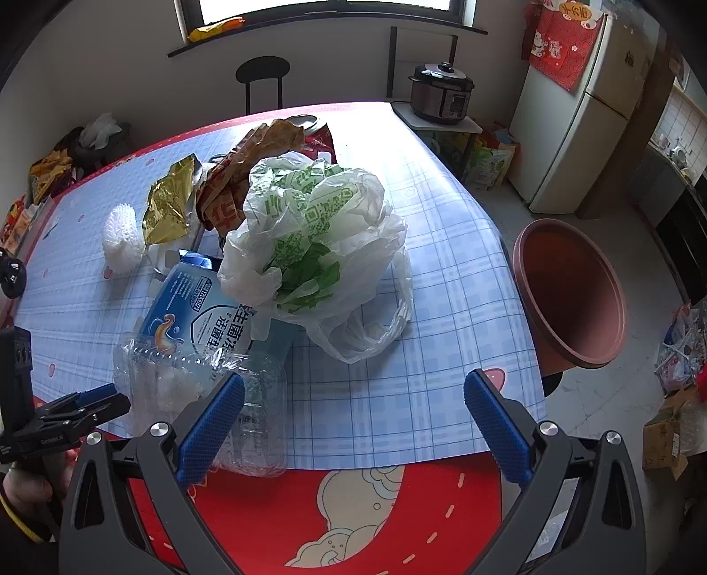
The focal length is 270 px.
At which pixel can you see the pressure cooker, and how far away, in centimeters? Return JSON. Answer: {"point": [442, 93], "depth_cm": 85.7}
Is the separation between the tablecloth at (442, 266) and the camera under 70 centimeters? Return JSON. Answer: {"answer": true}
How far away from the viewer does the surface at (275, 340) sit (centimeters)? Return JSON. Answer: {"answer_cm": 21.2}
How far back from the lens is the blue box (centimeters)? Return JSON. Answer: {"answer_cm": 22.0}
Between the brown bin and the surface at (149, 220), what's closest to the camera? Return JSON. Answer: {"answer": "surface at (149, 220)"}
